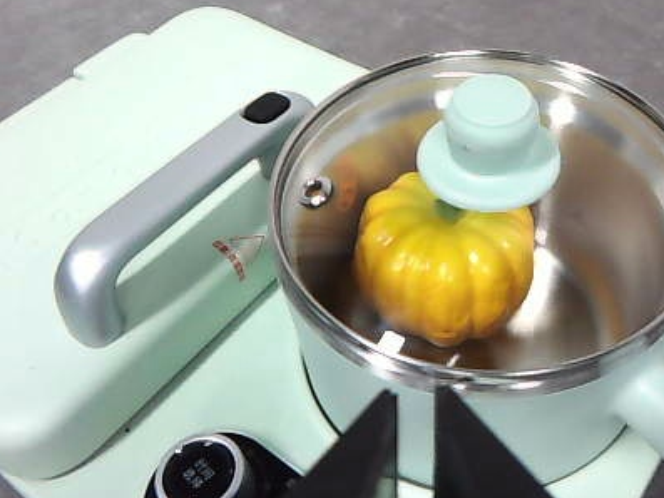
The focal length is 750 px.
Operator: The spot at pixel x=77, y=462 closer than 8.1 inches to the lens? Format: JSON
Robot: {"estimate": false}
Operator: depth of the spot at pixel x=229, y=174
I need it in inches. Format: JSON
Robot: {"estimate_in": 12.7}
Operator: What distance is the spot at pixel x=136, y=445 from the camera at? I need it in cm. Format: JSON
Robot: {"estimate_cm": 31.9}
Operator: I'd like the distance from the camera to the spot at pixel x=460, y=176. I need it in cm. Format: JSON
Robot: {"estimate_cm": 24.4}
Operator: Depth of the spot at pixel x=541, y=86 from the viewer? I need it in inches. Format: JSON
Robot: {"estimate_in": 11.9}
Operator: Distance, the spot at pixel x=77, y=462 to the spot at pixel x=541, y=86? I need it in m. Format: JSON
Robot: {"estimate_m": 0.239}
